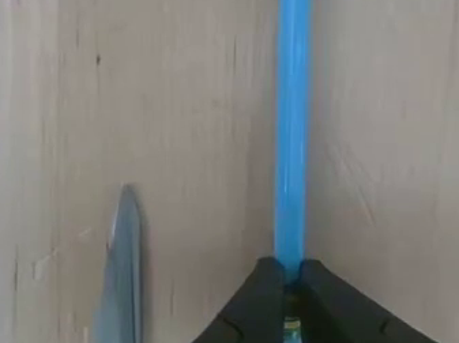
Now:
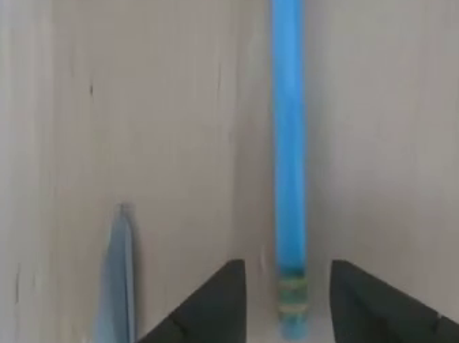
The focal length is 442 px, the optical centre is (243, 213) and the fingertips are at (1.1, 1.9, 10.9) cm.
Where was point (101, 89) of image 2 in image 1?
[110, 60]
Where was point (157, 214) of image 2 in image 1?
[161, 208]
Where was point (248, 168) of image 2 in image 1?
[260, 157]
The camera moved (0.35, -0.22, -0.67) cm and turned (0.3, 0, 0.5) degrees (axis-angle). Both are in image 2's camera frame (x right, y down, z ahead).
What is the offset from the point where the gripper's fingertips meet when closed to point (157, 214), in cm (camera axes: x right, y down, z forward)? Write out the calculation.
In image 1: (161, 208)
Lens distortion: small
With the camera's turn undone = (161, 208) rotated by (-0.3, 0, -0.5) degrees = (161, 211)
Parallax in x = 161 − 157 = 4 px, too small to triangulate
Depth by eye ≈ 11.5 cm
Right of the camera = (x − centre x) × depth / focal length = (157 − 243) × 11.5 / 442 = -2.2 cm
Down from the camera = (y − centre y) × depth / focal length = (214 − 213) × 11.5 / 442 = 0.0 cm
Offset = (right, down, depth) − fingertips = (-2.2, 0.0, 11.5) − (1.1, 1.9, 10.9) = (-3.3, -1.9, 0.6) cm
If I closed now, would that point be between the fingertips? maybe
